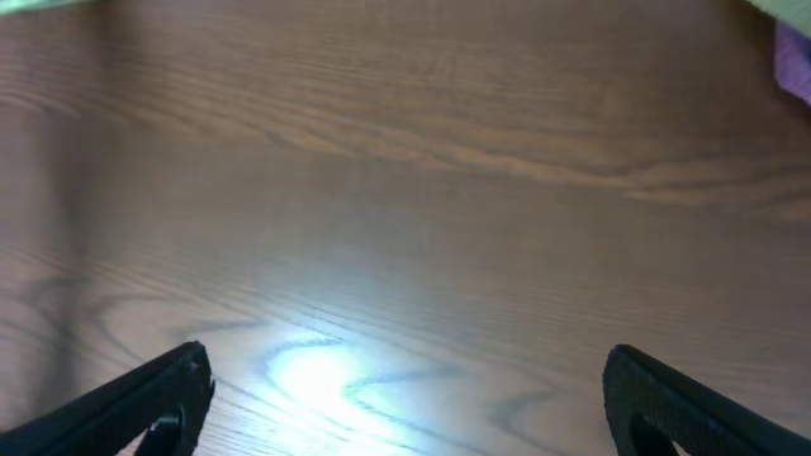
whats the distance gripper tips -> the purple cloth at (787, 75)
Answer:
0.422 meters
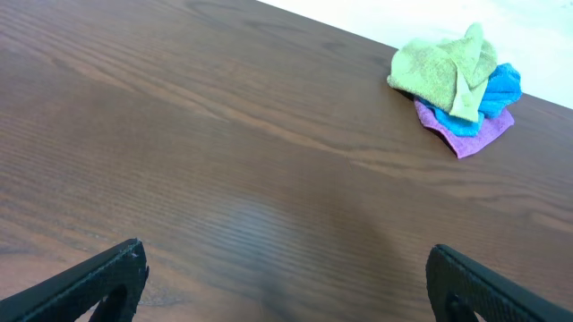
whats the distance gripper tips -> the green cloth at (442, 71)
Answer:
0.404 meters
